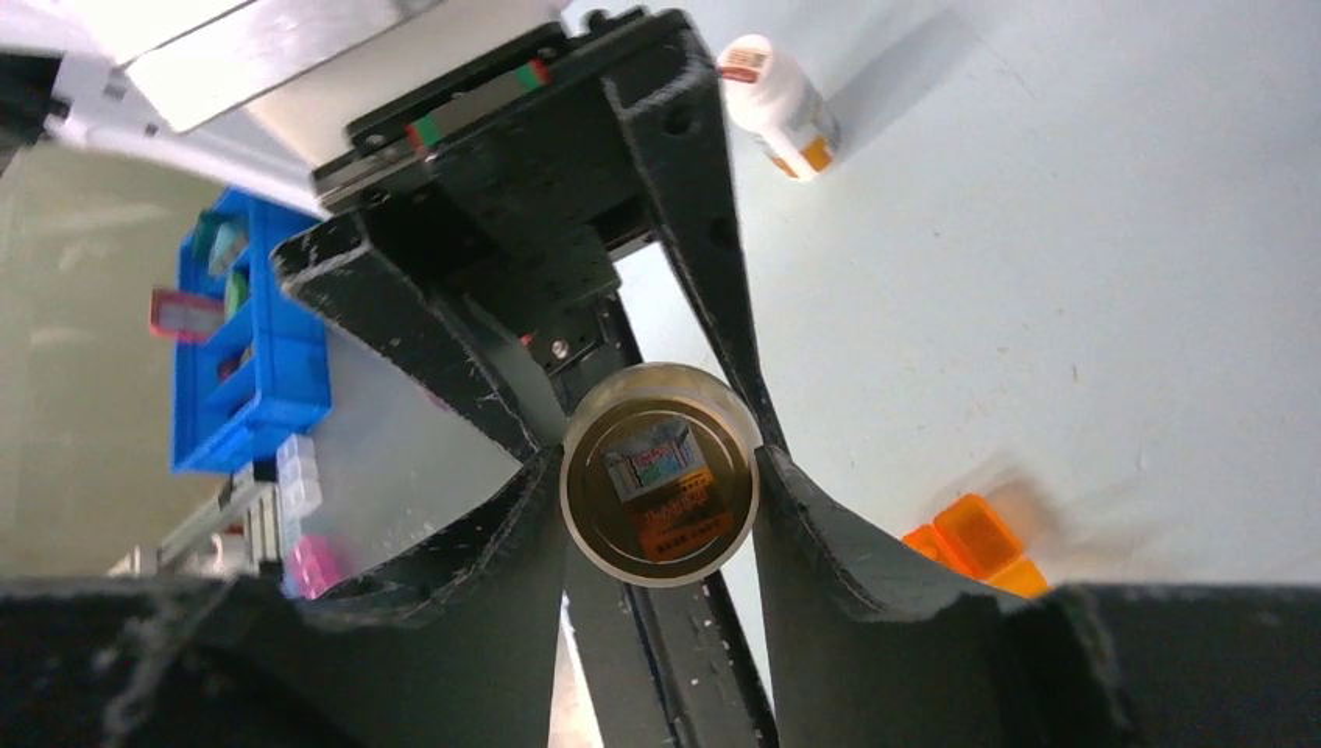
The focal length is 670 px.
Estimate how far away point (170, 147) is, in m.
0.388
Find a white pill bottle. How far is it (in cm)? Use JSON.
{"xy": [778, 108], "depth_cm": 39.8}
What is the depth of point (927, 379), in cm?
39.8
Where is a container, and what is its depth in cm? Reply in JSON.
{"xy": [662, 437], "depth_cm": 13.2}
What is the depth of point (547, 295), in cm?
20.2
